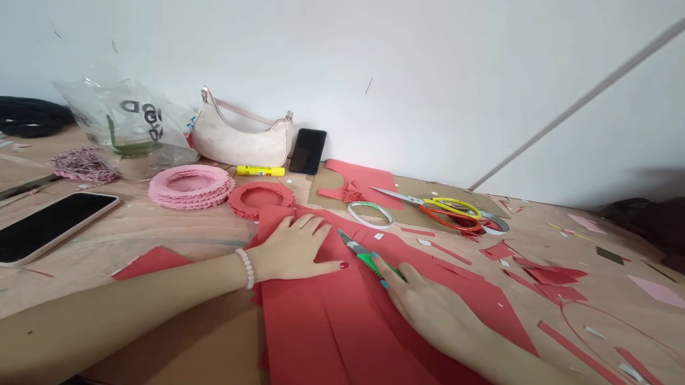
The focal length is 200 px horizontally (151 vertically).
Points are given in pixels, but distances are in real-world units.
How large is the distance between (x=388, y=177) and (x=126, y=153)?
0.600 m

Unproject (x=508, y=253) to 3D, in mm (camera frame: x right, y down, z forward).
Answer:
(312, 154, 478)

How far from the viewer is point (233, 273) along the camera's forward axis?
20.9 cm

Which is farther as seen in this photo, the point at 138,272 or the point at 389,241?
the point at 389,241

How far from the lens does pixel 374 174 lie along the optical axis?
0.595 meters

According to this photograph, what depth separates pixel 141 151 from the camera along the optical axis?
290 millimetres

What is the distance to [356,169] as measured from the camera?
592mm

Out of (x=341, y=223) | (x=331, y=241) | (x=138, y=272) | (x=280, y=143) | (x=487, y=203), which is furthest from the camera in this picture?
(x=487, y=203)

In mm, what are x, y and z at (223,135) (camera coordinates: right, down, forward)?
(-278, -179, 413)

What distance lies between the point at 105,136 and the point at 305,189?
387mm

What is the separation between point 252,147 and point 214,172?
4.77 inches

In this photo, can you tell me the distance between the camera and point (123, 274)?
0.680ft

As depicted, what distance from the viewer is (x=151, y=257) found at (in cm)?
23.4

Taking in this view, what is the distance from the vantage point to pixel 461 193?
0.658 m

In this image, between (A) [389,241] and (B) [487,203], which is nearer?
(A) [389,241]

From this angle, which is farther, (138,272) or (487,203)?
(487,203)

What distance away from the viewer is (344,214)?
0.426m

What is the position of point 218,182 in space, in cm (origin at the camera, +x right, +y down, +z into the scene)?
(-24.2, -2.5, 35.1)

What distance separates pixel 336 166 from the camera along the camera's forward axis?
1.912ft

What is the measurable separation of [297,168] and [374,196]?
21.5 cm

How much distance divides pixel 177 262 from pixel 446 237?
0.476m

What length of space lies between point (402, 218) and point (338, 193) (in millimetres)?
150

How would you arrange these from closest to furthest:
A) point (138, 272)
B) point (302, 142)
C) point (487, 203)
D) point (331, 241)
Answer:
point (138, 272) → point (331, 241) → point (302, 142) → point (487, 203)
